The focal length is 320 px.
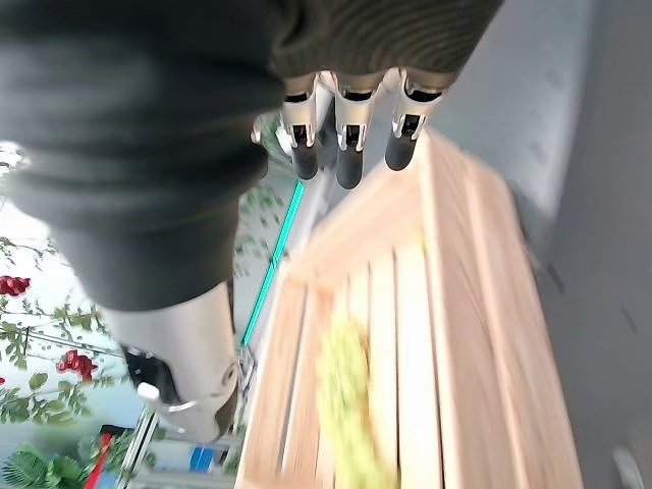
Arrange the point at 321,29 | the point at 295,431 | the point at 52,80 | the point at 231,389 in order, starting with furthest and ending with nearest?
the point at 295,431, the point at 231,389, the point at 321,29, the point at 52,80

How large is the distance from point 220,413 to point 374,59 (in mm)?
93

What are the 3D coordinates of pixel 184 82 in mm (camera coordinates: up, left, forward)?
(26, 18, 47)

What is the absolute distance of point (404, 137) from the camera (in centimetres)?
14.7

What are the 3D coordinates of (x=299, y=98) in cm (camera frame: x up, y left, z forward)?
(6.4, 0.5, 12.8)

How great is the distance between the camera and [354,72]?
2.95 inches

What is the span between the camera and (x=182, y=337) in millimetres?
67

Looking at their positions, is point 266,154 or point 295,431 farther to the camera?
point 295,431

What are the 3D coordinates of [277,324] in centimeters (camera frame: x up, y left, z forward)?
(-10.4, 5.4, 52.0)

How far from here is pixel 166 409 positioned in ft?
0.253

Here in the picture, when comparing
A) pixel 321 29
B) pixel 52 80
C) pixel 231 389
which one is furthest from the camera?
pixel 231 389

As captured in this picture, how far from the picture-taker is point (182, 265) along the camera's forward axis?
0.060m

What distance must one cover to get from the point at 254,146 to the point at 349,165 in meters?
0.130

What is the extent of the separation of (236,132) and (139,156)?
17 millimetres

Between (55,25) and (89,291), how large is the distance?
4.2 cm

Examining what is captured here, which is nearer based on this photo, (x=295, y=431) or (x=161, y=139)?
(x=161, y=139)

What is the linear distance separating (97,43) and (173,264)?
0.034 metres

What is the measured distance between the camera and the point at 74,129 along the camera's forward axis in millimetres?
46

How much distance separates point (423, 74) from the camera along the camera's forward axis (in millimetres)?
93

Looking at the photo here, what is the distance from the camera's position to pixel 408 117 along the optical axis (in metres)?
0.132

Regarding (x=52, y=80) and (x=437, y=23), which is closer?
(x=52, y=80)

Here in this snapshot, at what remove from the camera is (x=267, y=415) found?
0.471 metres
